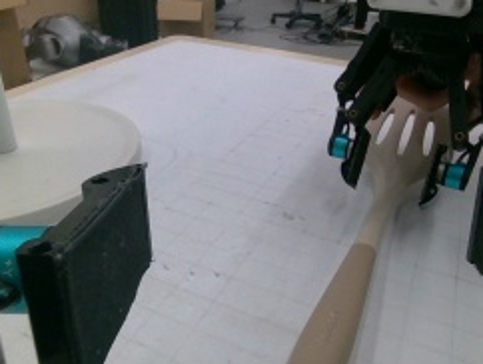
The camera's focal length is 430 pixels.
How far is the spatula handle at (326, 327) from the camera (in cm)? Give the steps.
Real size ≈ 2.3 cm
Edge pixels: (309, 319), (354, 340)
Size in the image = √((354 − 309)² + (340 − 319)²) = 50 px
Distance = focal length × real size ÷ size in the image = 430 × 2.3 ÷ 50 = 19.8 cm
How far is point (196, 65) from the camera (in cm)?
59.1
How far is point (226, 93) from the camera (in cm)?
50.5
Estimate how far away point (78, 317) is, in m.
0.068
